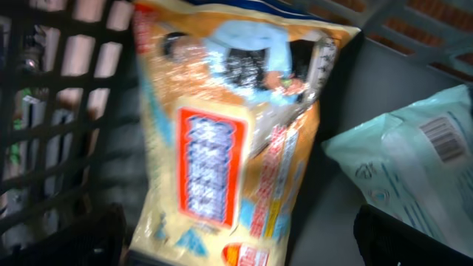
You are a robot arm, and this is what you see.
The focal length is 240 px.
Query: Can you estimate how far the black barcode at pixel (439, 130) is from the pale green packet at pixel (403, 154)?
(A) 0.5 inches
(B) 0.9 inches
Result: B
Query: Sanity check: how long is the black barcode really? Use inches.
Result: 1.0 inches
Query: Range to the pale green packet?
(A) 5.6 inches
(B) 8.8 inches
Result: A
